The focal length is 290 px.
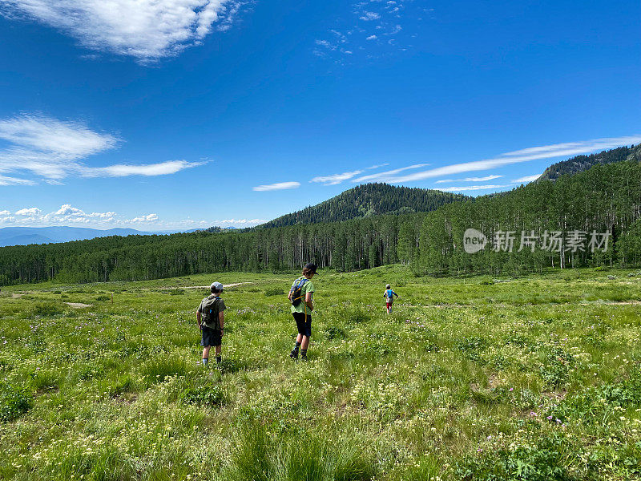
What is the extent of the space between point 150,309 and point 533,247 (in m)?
85.2

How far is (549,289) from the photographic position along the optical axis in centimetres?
3434

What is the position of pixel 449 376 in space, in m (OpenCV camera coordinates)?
(3.32, 3.49, 7.54)

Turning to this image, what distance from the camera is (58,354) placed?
33.4ft

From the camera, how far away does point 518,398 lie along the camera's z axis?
6.21 meters

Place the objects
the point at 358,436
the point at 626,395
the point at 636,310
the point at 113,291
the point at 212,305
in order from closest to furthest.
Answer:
the point at 358,436 → the point at 626,395 → the point at 212,305 → the point at 636,310 → the point at 113,291

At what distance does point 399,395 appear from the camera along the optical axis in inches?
249

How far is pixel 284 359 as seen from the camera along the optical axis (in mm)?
9453

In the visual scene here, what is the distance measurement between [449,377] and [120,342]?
40.3 ft

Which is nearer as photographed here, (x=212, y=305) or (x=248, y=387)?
(x=248, y=387)

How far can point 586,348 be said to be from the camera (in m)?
9.05

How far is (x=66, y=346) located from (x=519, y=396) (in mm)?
15210

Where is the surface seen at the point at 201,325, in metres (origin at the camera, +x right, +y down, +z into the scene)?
(-3.71, 2.66, 9.16)

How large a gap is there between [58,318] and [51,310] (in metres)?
6.37

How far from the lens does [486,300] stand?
86.7ft

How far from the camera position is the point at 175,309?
2636 centimetres

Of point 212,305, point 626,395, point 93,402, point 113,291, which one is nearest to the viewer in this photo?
point 626,395

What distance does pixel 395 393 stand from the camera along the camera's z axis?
21.1 ft

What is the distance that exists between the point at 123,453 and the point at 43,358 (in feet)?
25.4

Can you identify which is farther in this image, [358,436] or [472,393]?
[472,393]

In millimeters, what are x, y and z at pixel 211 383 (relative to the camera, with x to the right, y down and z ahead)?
(-2797, 3684, 7562)

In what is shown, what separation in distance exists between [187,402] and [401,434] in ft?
15.1

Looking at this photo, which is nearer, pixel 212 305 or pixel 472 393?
pixel 472 393
